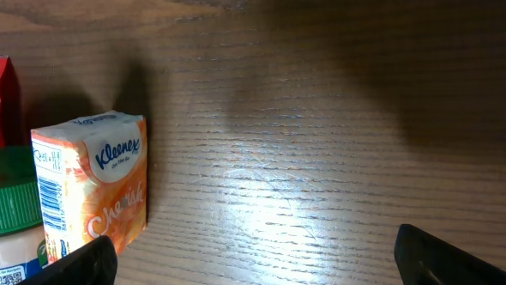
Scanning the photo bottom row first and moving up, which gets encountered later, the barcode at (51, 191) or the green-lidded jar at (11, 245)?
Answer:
The barcode.
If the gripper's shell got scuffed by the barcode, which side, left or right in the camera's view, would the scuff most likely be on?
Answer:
Left.
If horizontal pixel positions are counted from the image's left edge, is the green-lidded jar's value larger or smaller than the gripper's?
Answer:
Smaller.
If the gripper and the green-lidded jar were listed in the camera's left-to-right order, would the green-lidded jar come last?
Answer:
No.
